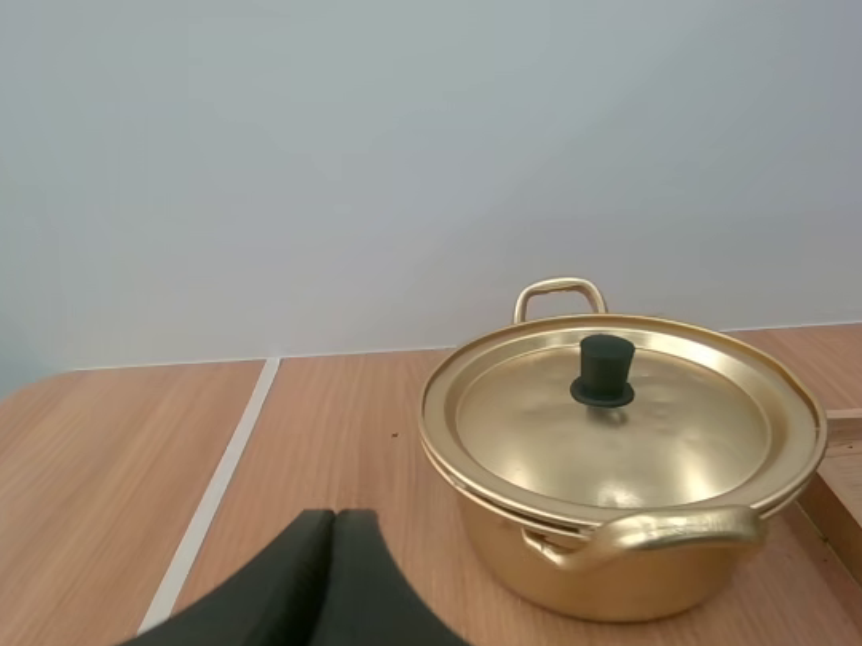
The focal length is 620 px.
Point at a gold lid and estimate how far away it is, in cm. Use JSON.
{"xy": [717, 429], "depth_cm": 25.3}
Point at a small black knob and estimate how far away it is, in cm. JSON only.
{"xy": [607, 354], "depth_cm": 26.2}
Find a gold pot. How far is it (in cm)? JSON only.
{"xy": [618, 450], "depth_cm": 24.7}
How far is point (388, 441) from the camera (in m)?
0.396
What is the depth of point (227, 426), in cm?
42.8
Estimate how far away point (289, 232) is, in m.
0.457
